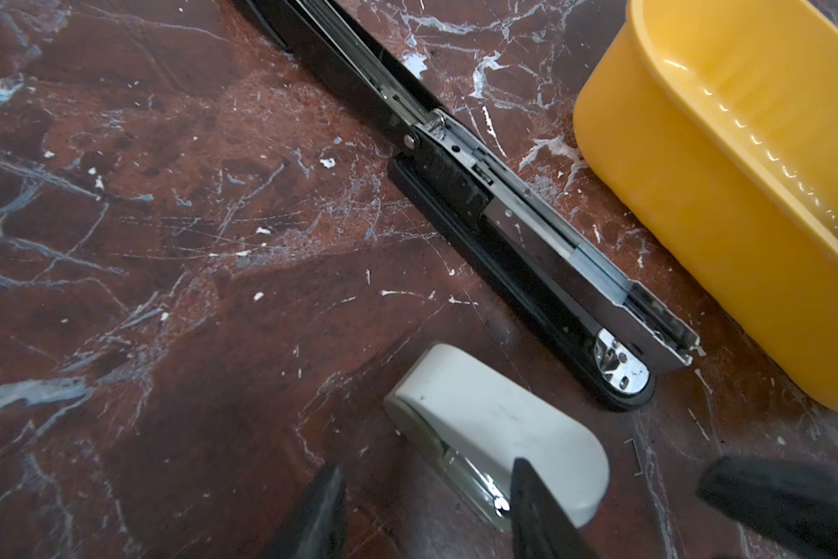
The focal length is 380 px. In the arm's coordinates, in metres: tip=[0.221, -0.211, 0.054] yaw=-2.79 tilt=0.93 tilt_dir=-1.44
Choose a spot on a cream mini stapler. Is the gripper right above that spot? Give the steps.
Cream mini stapler: at (496, 432)
Spot straight below the gripper: (387, 474)
Offset right in the image ≈ 0.022 m
Offset up in the image ≈ 0.011 m
Image right, in the arm's axes = (cos(yaw), sin(yaw)) = (cos(-2.79), sin(-2.79)) = (-0.939, -0.344)
Image up, in the arm's axes = (-sin(yaw), cos(yaw)) = (0.344, -0.939)
Move = offset right * image right + offset up * image up = 0.022 * (-0.939, -0.344) + 0.011 * (0.344, -0.939) = (-0.017, -0.018) m
Target = tip + move = (0.221, -0.211) + (-0.017, -0.018) = (0.204, -0.229) m
Length of the move = sqrt((-0.017)^2 + (-0.018)^2) = 0.025 m
Lined up (within 0.02 m)? 0.025 >= 0.02, so no
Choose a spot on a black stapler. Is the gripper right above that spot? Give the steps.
Black stapler: at (473, 181)
Spot straight below the gripper: (387, 474)
Offset right in the image ≈ 0.027 m
Offset up in the image ≈ 0.101 m
Image right, in the arm's axes = (cos(yaw), sin(yaw)) = (cos(-2.79), sin(-2.79)) = (-0.939, -0.344)
Image up, in the arm's axes = (-sin(yaw), cos(yaw)) = (0.344, -0.939)
Move = offset right * image right + offset up * image up = 0.027 * (-0.939, -0.344) + 0.101 * (0.344, -0.939) = (0.009, -0.104) m
Target = tip + move = (0.221, -0.211) + (0.009, -0.104) = (0.230, -0.315) m
Length of the move = sqrt(0.009^2 + (-0.104)^2) = 0.104 m
Lined up (within 0.02 m)? 0.104 >= 0.02, so no
